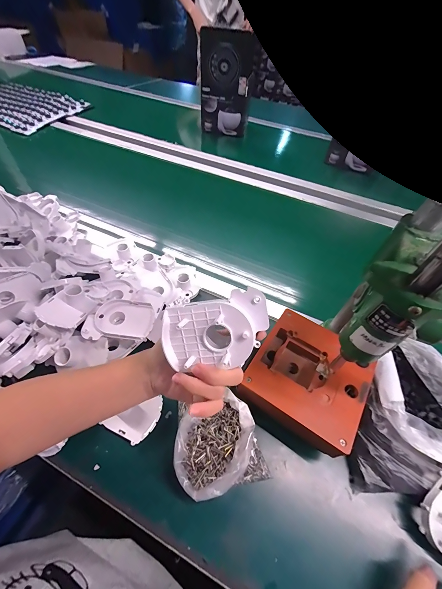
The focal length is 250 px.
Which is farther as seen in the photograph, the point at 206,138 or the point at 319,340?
the point at 206,138

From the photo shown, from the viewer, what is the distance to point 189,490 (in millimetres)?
297

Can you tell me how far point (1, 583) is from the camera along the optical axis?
0.630 ft

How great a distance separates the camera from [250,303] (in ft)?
0.742

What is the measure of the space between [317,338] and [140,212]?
1.038 m

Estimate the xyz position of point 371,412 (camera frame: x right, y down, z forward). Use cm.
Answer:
(20.0, 15.7, 33.7)

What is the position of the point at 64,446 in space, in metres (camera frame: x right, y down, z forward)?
(-0.206, 0.200, 0.332)

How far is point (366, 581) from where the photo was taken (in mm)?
278

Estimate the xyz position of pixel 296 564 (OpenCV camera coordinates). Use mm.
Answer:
(86, 308, 289)

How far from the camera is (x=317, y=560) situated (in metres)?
0.292

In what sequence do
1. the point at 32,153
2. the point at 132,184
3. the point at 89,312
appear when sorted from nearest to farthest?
the point at 89,312, the point at 32,153, the point at 132,184

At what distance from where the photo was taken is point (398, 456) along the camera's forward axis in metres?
0.324

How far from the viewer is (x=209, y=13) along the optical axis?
1.255m

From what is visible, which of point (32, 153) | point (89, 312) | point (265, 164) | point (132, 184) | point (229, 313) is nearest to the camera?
point (229, 313)

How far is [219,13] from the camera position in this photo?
4.093 ft

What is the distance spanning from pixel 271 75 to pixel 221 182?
1340mm

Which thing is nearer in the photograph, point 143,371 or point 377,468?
point 143,371

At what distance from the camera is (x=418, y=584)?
0.820 ft

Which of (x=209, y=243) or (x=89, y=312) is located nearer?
(x=89, y=312)

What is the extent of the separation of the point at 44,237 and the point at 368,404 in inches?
24.02

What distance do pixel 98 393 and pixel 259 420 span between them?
0.225 metres

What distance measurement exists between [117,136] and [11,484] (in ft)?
3.403

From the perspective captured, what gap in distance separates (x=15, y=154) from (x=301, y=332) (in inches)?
44.76
